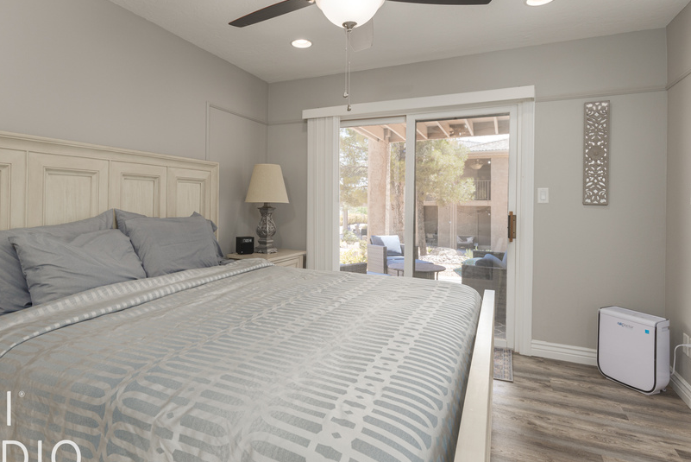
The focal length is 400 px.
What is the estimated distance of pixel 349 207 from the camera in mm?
4041

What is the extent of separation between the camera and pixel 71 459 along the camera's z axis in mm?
1002

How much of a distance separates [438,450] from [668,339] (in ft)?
8.52

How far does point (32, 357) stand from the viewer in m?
1.13

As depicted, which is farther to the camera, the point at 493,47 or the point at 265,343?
the point at 493,47

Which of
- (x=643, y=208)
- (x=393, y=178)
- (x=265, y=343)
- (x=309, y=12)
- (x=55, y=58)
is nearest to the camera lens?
(x=265, y=343)

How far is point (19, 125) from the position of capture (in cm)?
193

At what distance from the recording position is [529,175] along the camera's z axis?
3.33m

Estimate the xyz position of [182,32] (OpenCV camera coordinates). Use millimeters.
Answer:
(-1260, -1529, 2862)

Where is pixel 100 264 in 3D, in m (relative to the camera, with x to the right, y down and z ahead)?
(-1.18, 0.16, 1.82)

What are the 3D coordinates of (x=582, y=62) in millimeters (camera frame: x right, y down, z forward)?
(1806, -1303, 3134)

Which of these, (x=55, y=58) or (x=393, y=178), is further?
(x=393, y=178)

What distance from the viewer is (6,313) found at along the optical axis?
1.54m

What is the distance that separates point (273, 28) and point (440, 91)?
1.57 metres

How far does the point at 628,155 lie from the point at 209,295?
3.12 m

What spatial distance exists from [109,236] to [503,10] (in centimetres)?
284

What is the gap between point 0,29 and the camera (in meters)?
1.82

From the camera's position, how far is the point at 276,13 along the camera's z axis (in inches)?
73.2

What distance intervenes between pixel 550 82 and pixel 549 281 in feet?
5.17

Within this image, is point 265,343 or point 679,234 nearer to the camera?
point 265,343

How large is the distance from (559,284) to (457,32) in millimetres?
2107

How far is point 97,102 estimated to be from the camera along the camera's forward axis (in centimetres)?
235

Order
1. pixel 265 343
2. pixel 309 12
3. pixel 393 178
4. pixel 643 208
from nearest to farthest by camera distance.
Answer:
pixel 265 343
pixel 309 12
pixel 643 208
pixel 393 178
